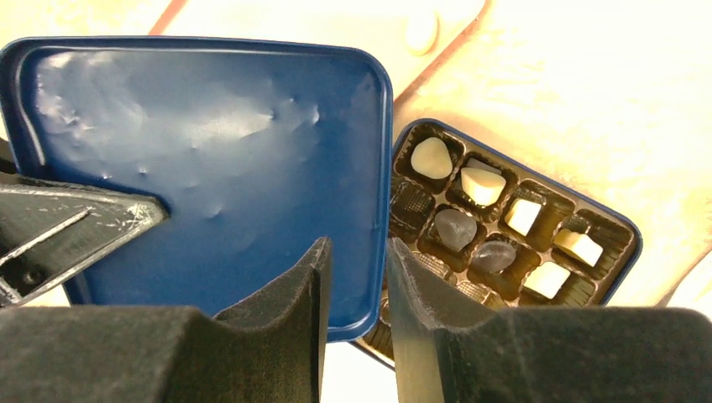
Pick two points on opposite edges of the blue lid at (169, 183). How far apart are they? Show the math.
True size ≈ 18.5 cm
Opposite edges: (38, 177), (387, 195)
Apparent size = √((387 - 38)² + (195 - 177)²) = 349 px
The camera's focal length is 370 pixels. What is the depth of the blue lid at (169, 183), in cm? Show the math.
Depth = focal length × true size / apparent size = 370 × 18.5 / 349 = 19.6 cm
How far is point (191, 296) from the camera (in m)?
0.23
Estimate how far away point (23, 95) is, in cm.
17.4
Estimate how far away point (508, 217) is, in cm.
27.7
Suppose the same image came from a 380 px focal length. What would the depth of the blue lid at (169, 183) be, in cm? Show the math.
Depth = focal length × true size / apparent size = 380 × 18.5 / 349 = 20.1 cm
